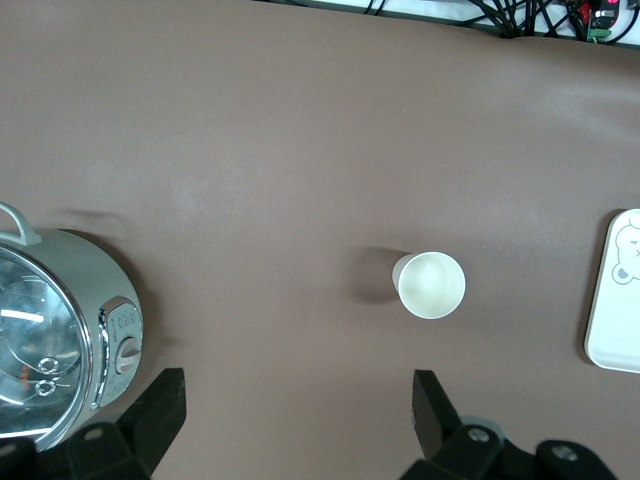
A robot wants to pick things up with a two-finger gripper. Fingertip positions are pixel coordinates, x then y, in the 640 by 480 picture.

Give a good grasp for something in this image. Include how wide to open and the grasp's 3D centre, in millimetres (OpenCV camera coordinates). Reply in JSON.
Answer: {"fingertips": [[404, 311], [440, 248]], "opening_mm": 90, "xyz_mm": [122, 44, 478]}

